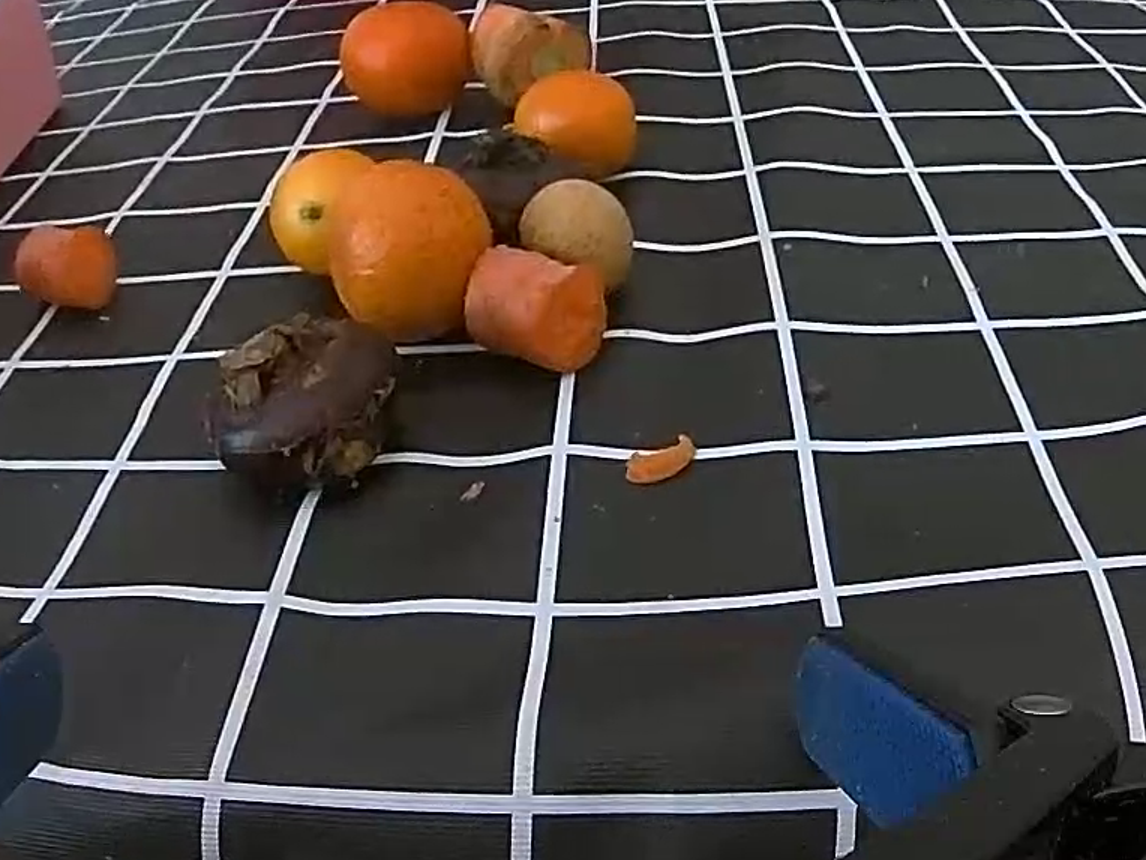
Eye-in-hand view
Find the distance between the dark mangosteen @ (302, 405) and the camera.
20.4 cm

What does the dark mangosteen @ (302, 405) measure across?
3.3 cm

